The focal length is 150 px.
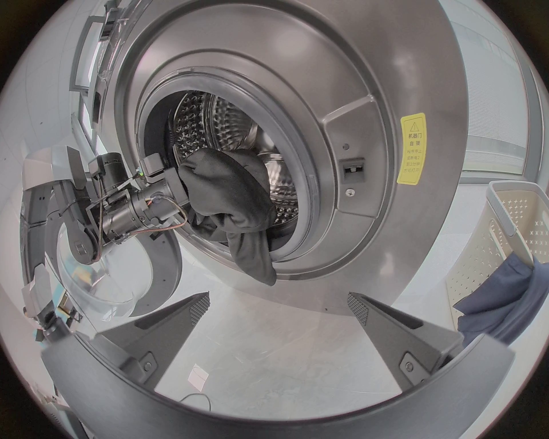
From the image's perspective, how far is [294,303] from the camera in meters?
0.44

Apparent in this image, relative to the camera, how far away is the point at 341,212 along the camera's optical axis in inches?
5.73

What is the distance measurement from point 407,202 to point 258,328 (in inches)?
21.91

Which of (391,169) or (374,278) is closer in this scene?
(391,169)

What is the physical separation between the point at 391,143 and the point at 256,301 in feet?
2.00

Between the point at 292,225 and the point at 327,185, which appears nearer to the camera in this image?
the point at 327,185

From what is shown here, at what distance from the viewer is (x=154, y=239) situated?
11.59 inches

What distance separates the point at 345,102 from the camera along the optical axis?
0.08 m

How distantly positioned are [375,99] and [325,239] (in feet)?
0.51

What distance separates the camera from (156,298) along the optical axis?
0.34m

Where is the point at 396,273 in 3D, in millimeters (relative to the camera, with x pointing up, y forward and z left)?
(-80, 171, -178)

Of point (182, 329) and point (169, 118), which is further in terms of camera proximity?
point (169, 118)

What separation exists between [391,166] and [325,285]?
242mm

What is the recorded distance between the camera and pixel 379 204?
0.387 ft

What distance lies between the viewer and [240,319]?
49.5 cm

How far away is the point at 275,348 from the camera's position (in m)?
0.38

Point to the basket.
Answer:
[515,228]

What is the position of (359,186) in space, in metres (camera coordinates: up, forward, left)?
(0.029, 0.118, -0.075)
